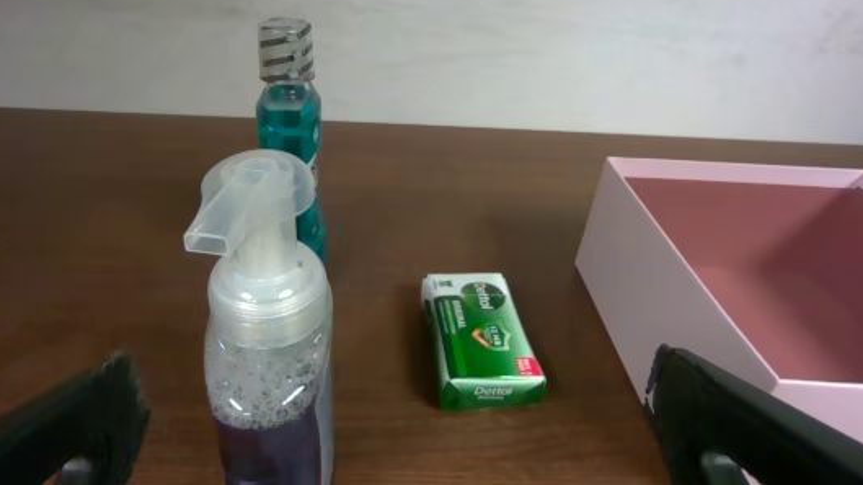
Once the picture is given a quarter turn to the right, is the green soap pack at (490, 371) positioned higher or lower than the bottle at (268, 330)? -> lower
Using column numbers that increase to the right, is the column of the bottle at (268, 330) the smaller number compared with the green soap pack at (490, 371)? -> yes
